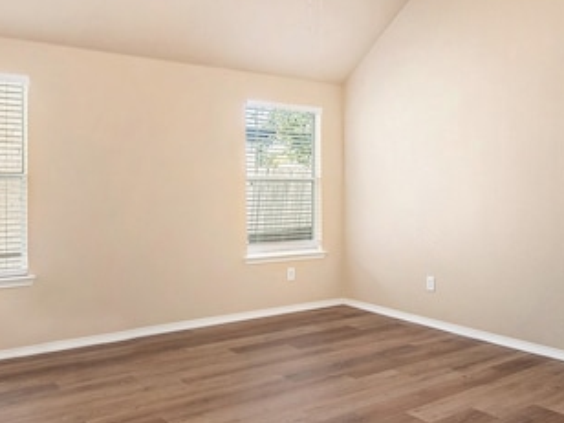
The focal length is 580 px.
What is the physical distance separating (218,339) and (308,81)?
2.65 metres

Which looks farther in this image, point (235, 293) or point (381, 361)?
point (235, 293)

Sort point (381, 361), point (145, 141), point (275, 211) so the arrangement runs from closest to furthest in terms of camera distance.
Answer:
point (381, 361), point (145, 141), point (275, 211)

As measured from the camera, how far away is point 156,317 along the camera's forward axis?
5017 mm

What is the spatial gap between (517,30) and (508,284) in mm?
1950

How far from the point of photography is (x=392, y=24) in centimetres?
529

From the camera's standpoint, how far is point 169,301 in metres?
5.07

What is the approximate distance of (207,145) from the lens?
17.1ft

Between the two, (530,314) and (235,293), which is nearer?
(530,314)

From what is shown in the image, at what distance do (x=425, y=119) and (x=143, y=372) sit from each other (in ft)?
10.1

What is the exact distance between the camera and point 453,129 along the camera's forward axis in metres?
4.79

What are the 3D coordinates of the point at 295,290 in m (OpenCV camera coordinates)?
(0.15, 0.77, 5.78)

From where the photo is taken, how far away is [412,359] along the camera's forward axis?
13.6 feet

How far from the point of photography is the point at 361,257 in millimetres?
5866

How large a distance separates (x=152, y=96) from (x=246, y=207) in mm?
1339

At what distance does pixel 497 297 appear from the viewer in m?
4.51

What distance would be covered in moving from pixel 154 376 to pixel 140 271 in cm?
120

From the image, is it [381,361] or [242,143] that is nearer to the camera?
[381,361]

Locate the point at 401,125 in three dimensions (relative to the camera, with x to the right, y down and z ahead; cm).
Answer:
(112, -81, 529)

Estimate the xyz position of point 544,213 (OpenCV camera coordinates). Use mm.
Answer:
(1926, 11, 4130)

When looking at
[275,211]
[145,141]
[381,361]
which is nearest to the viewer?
[381,361]

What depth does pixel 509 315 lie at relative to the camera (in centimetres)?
443

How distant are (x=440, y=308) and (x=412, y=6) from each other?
271 centimetres
